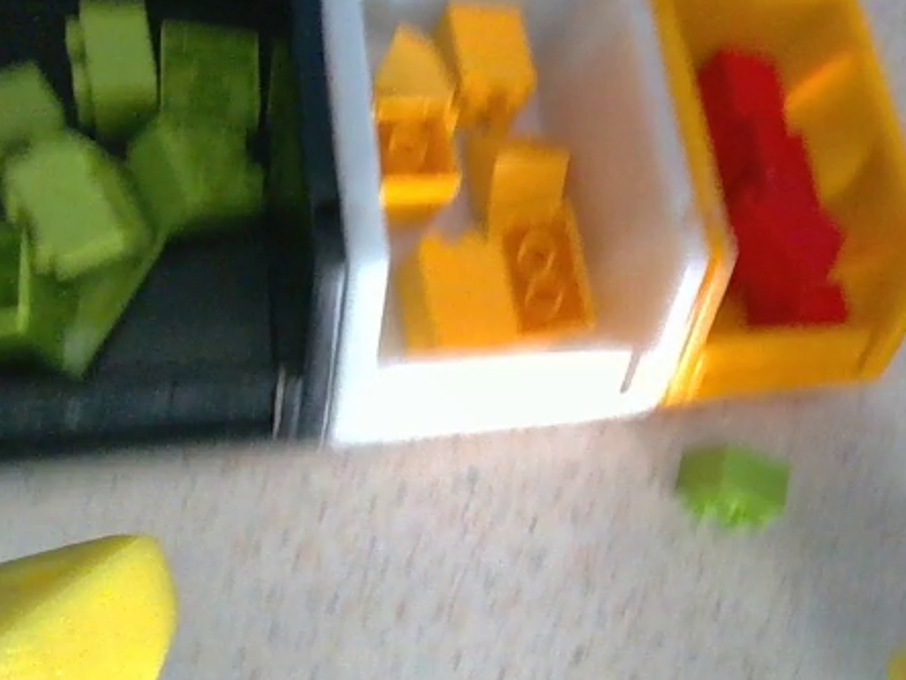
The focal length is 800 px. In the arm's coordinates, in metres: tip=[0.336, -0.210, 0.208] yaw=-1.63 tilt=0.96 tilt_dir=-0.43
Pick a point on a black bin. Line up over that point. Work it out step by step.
Black bin: pixel (106, 416)
Spot straight below the gripper: (292, 602)
Error right in the image ~ -0.061 m
Error up in the image ~ 0.045 m
Image right, in the arm's axes = (cos(yaw), sin(yaw)) = (cos(-1.63), sin(-1.63)) = (-0.059, -0.998)
Image up, in the arm's axes = (-sin(yaw), cos(yaw)) = (0.998, -0.059)
Move = error right * image right + error up * image up = -0.061 * (-0.059, -0.998) + 0.045 * (0.998, -0.059) = (0.049, 0.058) m
Target = tip + move = (0.336, -0.210) + (0.049, 0.058) = (0.385, -0.152) m
Length of the move = sqrt(0.049**2 + 0.058**2) = 0.076 m
Lined up before the move (within 0.02 m)? 0.076 >= 0.02, so no
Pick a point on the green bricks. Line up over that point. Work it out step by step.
Green bricks: pixel (86, 192)
Spot straight below the gripper: (292, 602)
Error right in the image ~ -0.078 m
Error up in the image ~ 0.107 m
Image right, in the arm's axes = (cos(yaw), sin(yaw)) = (cos(-1.63), sin(-1.63)) = (-0.059, -0.998)
Image up, in the arm's axes = (-sin(yaw), cos(yaw)) = (0.998, -0.059)
Move = error right * image right + error up * image up = -0.078 * (-0.059, -0.998) + 0.107 * (0.998, -0.059) = (0.111, 0.072) m
Target = tip + move = (0.336, -0.210) + (0.111, 0.072) = (0.447, -0.138) m
Length of the move = sqrt(0.111**2 + 0.072**2) = 0.132 m
Lined up before the move (within 0.02 m)? 0.132 >= 0.02, so no
